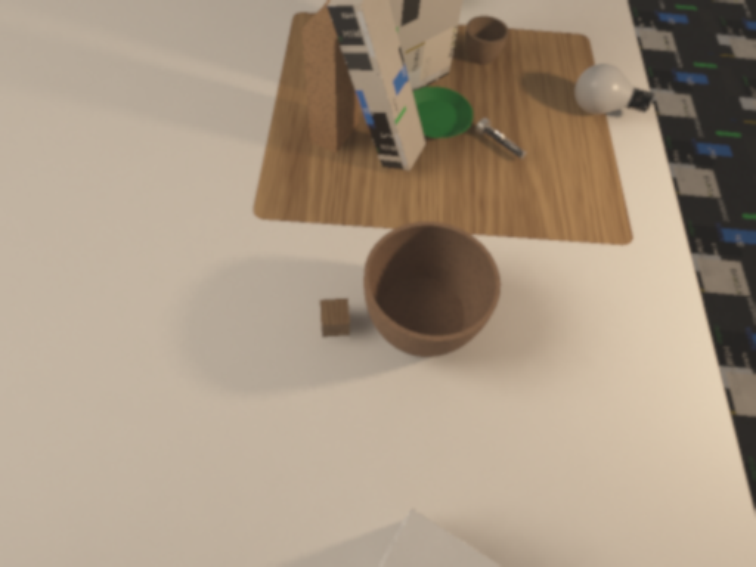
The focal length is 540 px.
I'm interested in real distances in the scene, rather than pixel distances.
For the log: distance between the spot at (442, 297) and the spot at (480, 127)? ~0.227 m
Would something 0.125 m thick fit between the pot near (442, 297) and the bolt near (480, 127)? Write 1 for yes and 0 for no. 1
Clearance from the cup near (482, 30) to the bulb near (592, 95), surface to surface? ~0.102 m
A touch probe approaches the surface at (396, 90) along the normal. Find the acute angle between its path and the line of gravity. ~70°
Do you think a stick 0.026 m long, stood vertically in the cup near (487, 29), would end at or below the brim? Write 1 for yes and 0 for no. 1
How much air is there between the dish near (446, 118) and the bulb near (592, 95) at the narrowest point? ~0.128 m
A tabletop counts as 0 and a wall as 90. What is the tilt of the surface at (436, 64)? ~90°
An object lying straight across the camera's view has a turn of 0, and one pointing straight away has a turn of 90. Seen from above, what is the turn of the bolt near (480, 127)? ~46°
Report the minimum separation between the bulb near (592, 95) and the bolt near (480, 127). ~0.104 m
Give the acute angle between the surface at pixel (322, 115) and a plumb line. ~0°
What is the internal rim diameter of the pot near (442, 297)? ~0.108 m
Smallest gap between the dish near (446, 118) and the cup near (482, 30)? ~0.069 m
